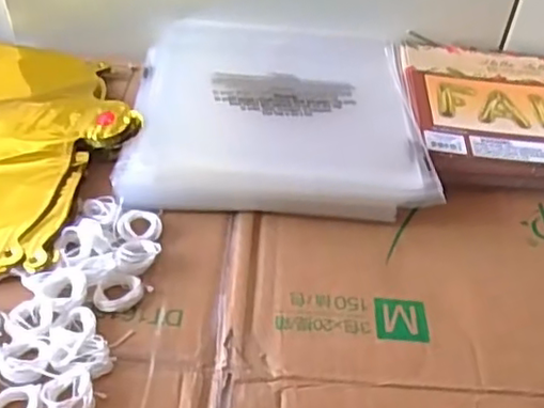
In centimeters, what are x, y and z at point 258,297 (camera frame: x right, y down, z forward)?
(-0.9, 6.2, 44.9)

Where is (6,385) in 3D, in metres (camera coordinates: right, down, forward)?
(-0.148, 0.101, 0.383)

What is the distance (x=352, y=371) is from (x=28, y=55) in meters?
0.46

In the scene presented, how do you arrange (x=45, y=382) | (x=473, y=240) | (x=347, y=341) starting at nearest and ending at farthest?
(x=45, y=382) → (x=347, y=341) → (x=473, y=240)

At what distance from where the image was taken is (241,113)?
21.60 inches

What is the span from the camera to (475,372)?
0.41m

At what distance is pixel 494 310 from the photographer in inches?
17.68

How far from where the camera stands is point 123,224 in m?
0.48

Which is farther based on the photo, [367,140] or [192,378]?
[367,140]

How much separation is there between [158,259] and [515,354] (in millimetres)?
240

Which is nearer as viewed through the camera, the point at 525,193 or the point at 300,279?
the point at 300,279

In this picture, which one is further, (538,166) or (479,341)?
(538,166)

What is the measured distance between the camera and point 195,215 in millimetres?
504

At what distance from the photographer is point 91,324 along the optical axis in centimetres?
42.1

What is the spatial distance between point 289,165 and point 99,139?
0.478ft

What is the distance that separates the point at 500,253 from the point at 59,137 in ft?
1.12

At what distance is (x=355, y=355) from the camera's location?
418 mm

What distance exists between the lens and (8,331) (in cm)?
41.0

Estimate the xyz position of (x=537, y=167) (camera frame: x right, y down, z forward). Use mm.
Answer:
(205, -28, 522)

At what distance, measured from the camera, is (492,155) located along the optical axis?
1.709ft

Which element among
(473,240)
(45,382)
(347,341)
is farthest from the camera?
(473,240)

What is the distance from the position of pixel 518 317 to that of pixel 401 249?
92 mm

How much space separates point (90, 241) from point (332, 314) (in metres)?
0.17
